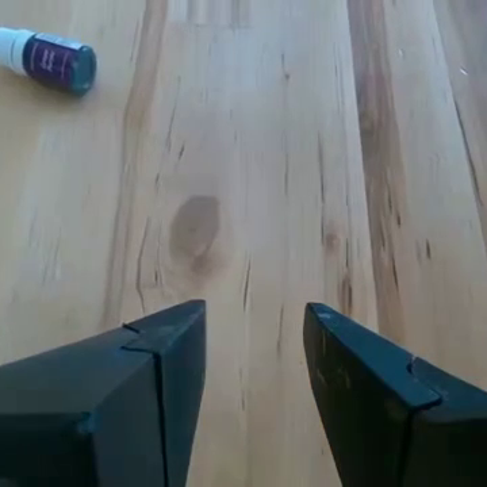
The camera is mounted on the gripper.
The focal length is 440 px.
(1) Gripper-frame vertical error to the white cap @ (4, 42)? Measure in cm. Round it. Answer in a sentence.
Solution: Nudge it 7 cm up.
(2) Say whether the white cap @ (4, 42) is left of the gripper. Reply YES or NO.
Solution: YES
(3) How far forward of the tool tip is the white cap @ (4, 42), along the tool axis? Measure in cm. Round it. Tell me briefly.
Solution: 9 cm ahead.
